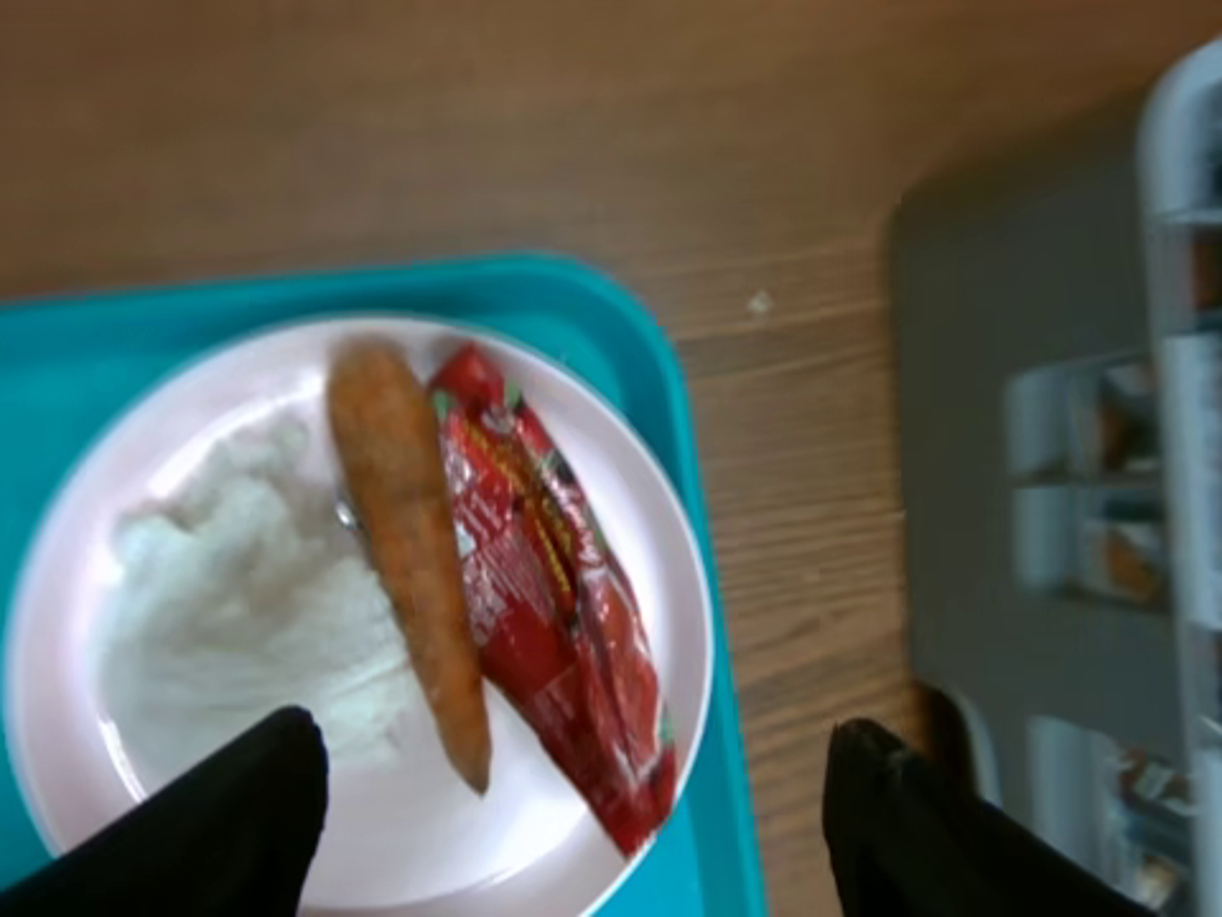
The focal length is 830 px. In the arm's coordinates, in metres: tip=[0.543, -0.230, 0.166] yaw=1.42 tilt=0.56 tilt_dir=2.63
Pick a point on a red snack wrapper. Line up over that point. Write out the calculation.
Red snack wrapper: pixel (556, 620)
Where the gripper would land: (466, 613)
Gap right in the picture: about 0.023 m
Gap up in the picture: about -0.001 m
Picture right, in the arm's axes = (cos(yaw), sin(yaw)) = (cos(1.42), sin(1.42)) = (0.150, 0.989)
Picture up, in the arm's axes = (-sin(yaw), cos(yaw)) = (-0.989, 0.150)
Move = gap right * picture right + gap up * picture up = 0.023 * (0.150, 0.989) + (-0.001) * (-0.989, 0.150) = (0.004, 0.023) m
Goal = tip + move = (0.543, -0.230) + (0.004, 0.023) = (0.547, -0.207) m
Distance to move = sqrt(0.004^2 + 0.023^2) = 0.023 m
Lined up to begin with (within 0.02 m)? 0.023 >= 0.02, so no
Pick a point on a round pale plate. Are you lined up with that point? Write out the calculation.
Round pale plate: pixel (431, 852)
Where the gripper would land: (466, 613)
Gap right in the picture: about -0.007 m
Gap up in the picture: about -0.073 m
Picture right, in the arm's axes = (cos(yaw), sin(yaw)) = (cos(1.42), sin(1.42)) = (0.150, 0.989)
Picture up, in the arm's axes = (-sin(yaw), cos(yaw)) = (-0.989, 0.150)
Move = gap right * picture right + gap up * picture up = -0.007 * (0.150, 0.989) + (-0.073) * (-0.989, 0.150) = (0.071, -0.018) m
Goal = tip + move = (0.543, -0.230) + (0.071, -0.018) = (0.614, -0.248) m
Distance to move = sqrt(0.071^2 + (-0.018)^2) = 0.073 m
Lined up (within 0.02 m)? 0.073 >= 0.02, so no
